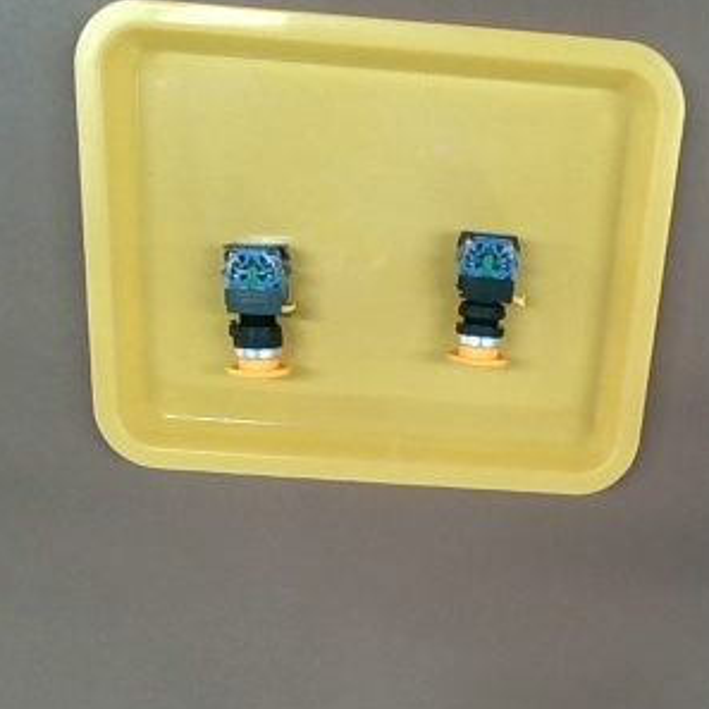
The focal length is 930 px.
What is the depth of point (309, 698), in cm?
65.9
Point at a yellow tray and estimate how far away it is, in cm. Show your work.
Location: (359, 139)
Opposite edges: (84, 228), (660, 274)
Span in pixels = √((660 − 84)² + (274 − 228)²) = 578 px
Real span ≈ 33.4 cm
Distance from the camera = focal length × real span ÷ span in pixels = 930 × 33.4 ÷ 578 = 53.7 cm
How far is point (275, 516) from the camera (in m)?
0.614
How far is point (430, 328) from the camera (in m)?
0.576
